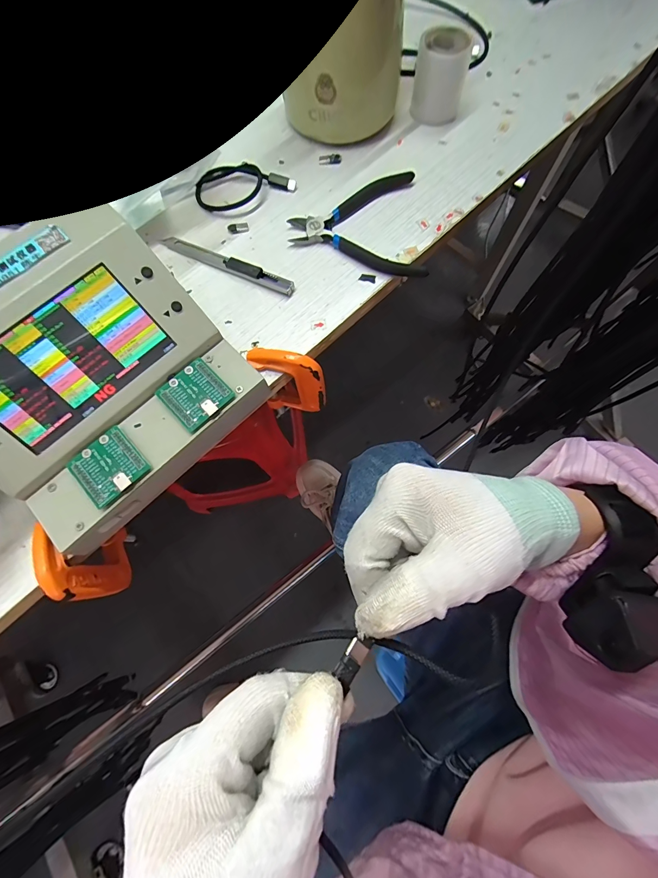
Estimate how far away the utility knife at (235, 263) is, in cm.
30.5
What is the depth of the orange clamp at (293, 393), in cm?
30.3
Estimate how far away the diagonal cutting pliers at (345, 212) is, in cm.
31.7
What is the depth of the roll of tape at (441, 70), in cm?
32.7
